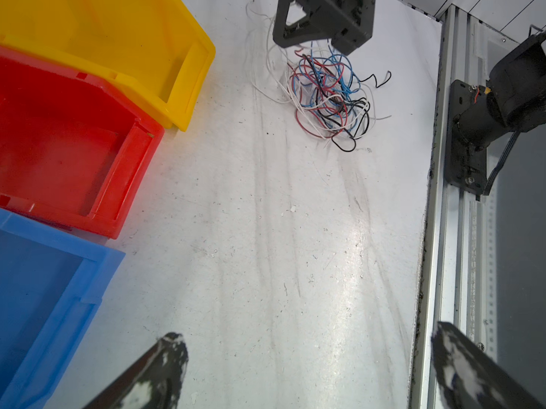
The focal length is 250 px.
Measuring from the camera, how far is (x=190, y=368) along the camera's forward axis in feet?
0.83

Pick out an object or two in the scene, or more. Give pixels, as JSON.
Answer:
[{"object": "cables", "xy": [326, 95]}]

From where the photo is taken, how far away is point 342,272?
0.30 meters

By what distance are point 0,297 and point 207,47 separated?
30.3 cm

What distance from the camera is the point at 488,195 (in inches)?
13.88

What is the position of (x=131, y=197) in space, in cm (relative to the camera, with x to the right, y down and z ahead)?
(-13.5, -0.6, 25.6)

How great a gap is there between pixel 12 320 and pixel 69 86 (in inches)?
7.76

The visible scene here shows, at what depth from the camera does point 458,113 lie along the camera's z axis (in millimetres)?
385

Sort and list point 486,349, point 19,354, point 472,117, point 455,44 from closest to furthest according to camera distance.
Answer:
point 19,354 → point 486,349 → point 472,117 → point 455,44

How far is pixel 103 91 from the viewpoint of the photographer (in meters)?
0.23

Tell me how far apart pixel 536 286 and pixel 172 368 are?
19.45 inches

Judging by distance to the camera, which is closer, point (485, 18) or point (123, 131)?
point (123, 131)

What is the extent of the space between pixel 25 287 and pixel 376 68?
0.50 metres

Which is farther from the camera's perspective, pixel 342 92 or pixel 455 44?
pixel 455 44

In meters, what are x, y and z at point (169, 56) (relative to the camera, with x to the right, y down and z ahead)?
(-0.130, -0.176, 0.328)

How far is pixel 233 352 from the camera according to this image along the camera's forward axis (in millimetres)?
260

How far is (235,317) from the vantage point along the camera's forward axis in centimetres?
26.9

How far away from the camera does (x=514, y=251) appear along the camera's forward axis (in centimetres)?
35.0
